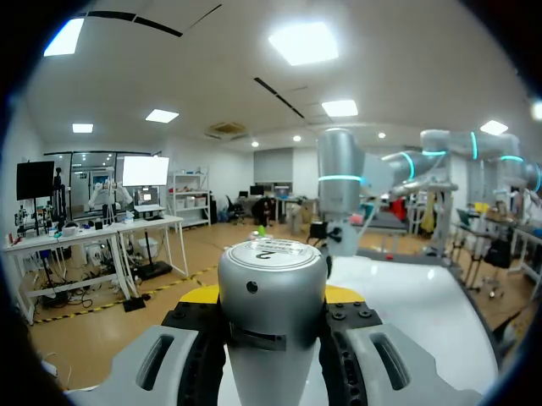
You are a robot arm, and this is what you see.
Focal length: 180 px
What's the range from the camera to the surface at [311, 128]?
13.1 feet
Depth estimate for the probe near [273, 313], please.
0.2 feet
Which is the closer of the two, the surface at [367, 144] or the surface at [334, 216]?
The surface at [334, 216]
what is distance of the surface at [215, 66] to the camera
5.4 feet
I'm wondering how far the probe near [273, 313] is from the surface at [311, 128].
14.7 feet
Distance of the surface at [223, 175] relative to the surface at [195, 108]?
9.6 feet
